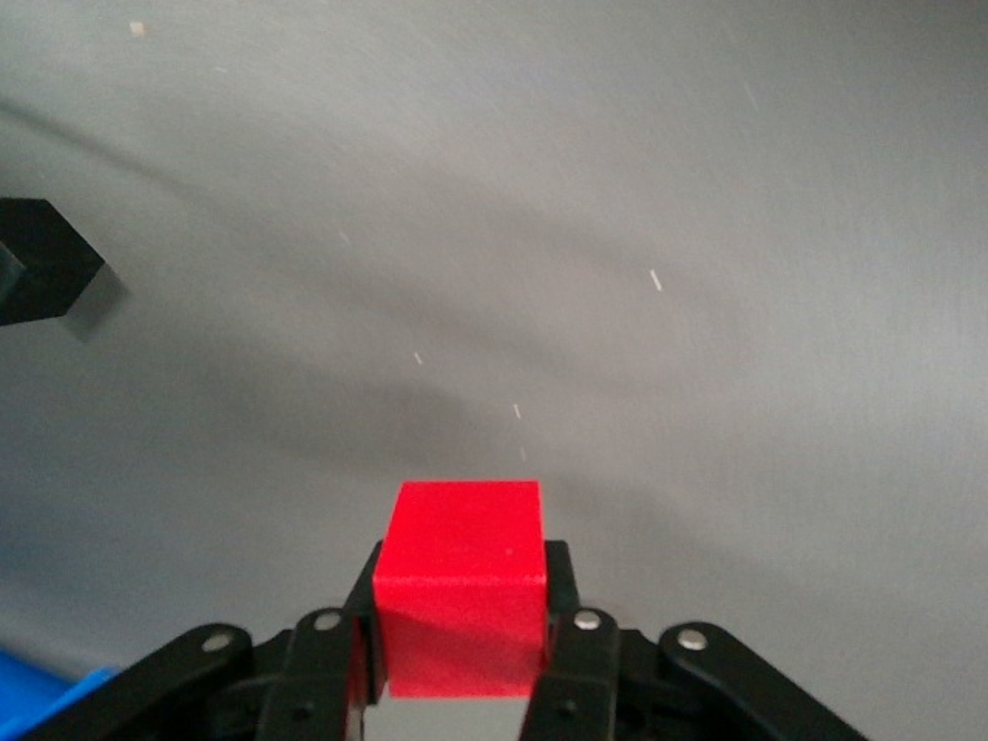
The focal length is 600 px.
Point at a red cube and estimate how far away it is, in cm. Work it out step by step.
Pixel: (460, 564)
Opposite edges: (460, 482), (460, 697)
Size in the image = 697 - 482 = 215 px
True size ≈ 4.7 cm
Depth = focal length * true size / size in the image = 600 * 4.7 / 215 = 13.1 cm
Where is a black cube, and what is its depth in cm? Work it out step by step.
Pixel: (50, 263)
Opposite edges: (51, 206), (51, 317)
Size in the image = 317 - 206 = 111 px
True size ≈ 4.6 cm
Depth = focal length * true size / size in the image = 600 * 4.6 / 111 = 24.9 cm
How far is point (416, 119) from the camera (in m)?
0.21
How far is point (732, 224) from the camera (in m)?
0.20
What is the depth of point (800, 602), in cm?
22.7
